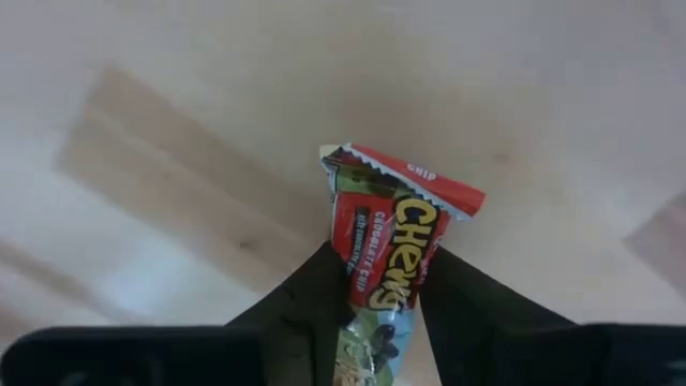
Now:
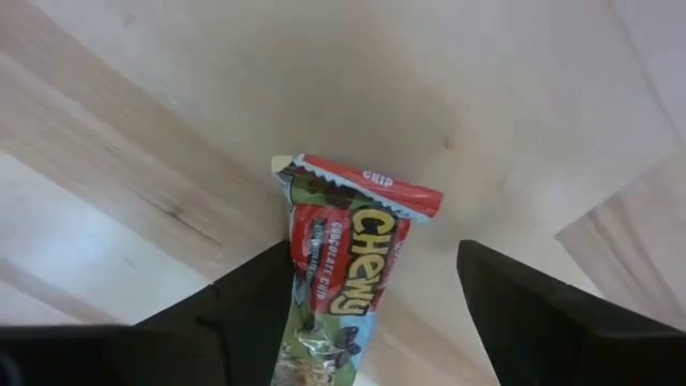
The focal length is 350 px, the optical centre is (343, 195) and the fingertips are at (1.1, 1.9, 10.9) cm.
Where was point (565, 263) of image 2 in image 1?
[632, 267]
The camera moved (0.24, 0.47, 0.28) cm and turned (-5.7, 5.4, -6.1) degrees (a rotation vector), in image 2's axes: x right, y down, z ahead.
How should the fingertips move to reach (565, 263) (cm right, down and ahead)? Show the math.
Same point in image 1: (632, 267)
Lens distortion: too large to triangulate
Depth by eye ≈ 12.1 cm
Right of the camera = (x − centre x) × depth ÷ focal length = (565 − 343) × 12.1 ÷ 350 = 7.7 cm
Down from the camera = (y − centre y) × depth ÷ focal length = (263 − 195) × 12.1 ÷ 350 = 2.4 cm
From the fingertips = (right, down, depth) − fingertips = (7.7, 2.4, 12.1) − (1.1, 1.9, 10.9) = (6.6, 0.5, 1.2) cm
Between the fingers? no
